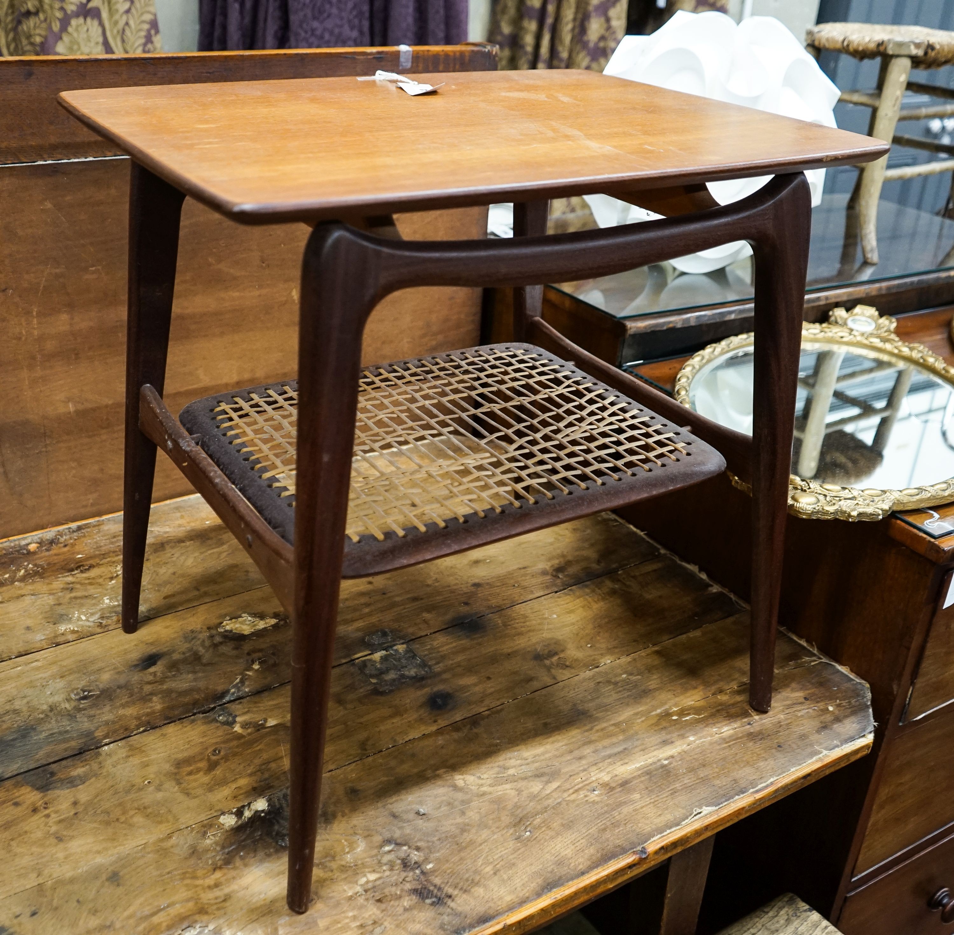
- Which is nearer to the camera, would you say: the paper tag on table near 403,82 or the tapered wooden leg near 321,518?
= tapered wooden leg
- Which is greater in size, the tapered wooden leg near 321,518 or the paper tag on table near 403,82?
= tapered wooden leg
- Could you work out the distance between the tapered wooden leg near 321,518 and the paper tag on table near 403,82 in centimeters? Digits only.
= 48.0
